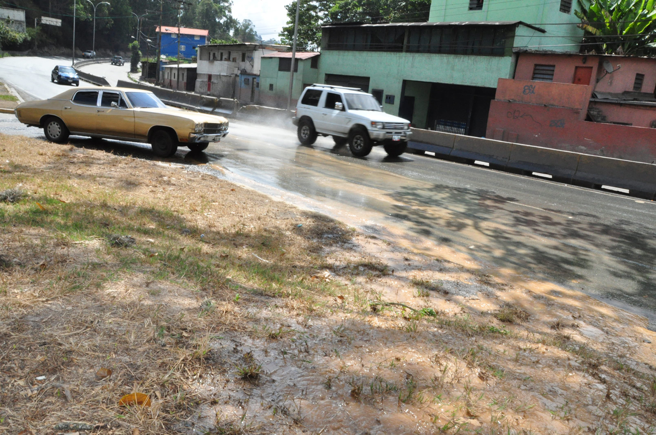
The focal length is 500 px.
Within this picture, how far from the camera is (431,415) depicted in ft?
9.68

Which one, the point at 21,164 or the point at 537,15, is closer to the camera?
the point at 21,164

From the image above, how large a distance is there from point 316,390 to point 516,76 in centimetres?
3150

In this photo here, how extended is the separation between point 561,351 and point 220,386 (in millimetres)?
2922

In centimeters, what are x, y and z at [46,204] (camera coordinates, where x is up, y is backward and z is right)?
(17, -650, -366)

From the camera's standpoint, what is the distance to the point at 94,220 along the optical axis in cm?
603

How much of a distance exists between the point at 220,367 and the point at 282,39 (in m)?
74.1

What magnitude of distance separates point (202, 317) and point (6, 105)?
21852 millimetres

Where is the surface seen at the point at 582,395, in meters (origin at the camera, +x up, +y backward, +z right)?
(-1.23, -3.46, 1.76)

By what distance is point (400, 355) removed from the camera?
12.1 feet

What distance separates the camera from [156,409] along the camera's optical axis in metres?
2.66

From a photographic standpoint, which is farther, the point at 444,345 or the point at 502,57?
the point at 502,57

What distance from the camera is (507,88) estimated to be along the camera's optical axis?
1081 inches

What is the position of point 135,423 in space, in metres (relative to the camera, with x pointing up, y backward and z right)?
(-1.05, -2.55, -0.98)

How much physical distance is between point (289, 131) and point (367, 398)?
70.6 ft

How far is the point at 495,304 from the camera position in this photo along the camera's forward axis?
5543mm

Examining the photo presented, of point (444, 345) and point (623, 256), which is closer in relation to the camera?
point (444, 345)

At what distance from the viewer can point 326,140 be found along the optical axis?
21172mm

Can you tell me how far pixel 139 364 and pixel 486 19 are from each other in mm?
40111

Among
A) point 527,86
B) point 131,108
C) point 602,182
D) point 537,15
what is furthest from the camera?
point 537,15

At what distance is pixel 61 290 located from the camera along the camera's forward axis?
148 inches

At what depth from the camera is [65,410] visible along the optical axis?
2.56 metres

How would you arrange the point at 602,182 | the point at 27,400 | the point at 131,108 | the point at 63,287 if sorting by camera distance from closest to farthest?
the point at 27,400 < the point at 63,287 < the point at 131,108 < the point at 602,182
